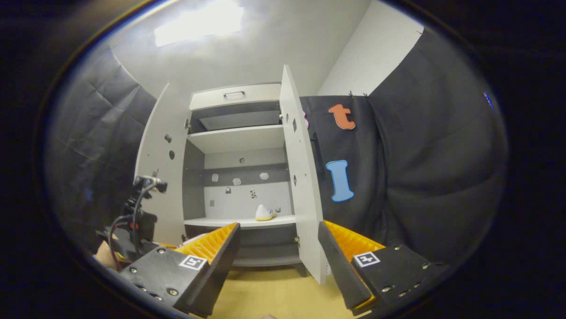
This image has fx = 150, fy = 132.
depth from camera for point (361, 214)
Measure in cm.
88.9 centimeters.

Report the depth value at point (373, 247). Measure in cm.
7.9 centimeters.

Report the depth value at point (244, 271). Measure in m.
0.530 meters.

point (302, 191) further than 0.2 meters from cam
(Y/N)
Y.

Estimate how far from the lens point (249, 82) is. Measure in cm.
201.6 centimeters.

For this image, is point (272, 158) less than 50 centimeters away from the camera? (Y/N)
N.

